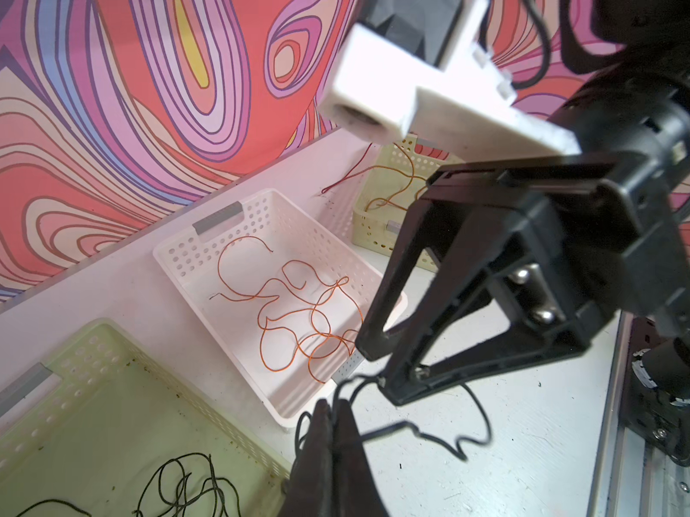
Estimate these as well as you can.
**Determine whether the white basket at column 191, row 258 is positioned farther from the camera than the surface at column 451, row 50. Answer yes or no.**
Yes

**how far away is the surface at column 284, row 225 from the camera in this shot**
51.0 centimeters

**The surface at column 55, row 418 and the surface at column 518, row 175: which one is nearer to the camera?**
The surface at column 518, row 175

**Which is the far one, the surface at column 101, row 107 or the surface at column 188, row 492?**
The surface at column 101, row 107

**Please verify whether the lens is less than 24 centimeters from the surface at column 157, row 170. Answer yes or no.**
No

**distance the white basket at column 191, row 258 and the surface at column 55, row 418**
22.7 centimeters

